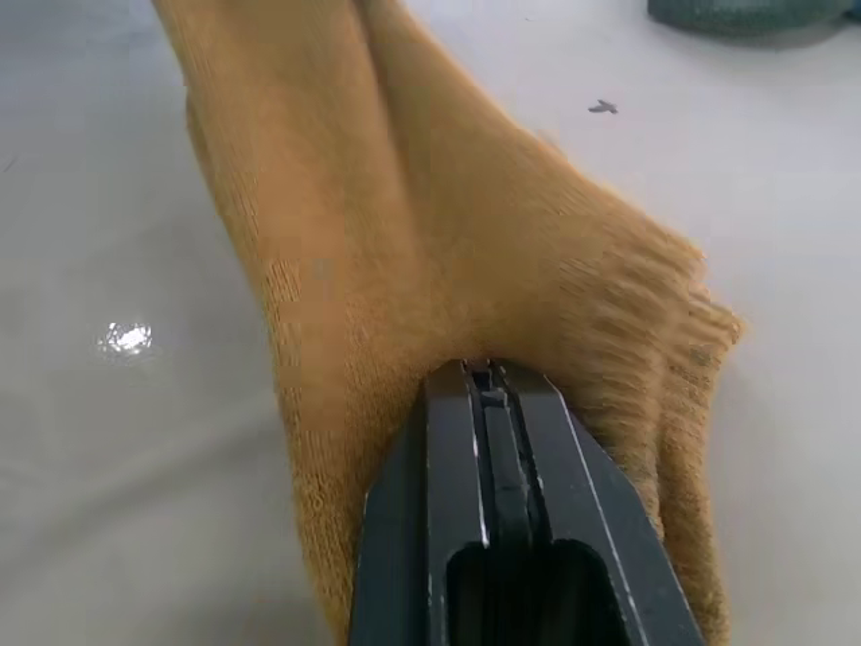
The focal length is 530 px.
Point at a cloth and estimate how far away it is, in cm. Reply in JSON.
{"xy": [410, 234], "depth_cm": 10.9}
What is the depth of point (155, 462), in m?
0.100
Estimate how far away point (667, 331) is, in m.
0.090
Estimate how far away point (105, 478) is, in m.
0.100
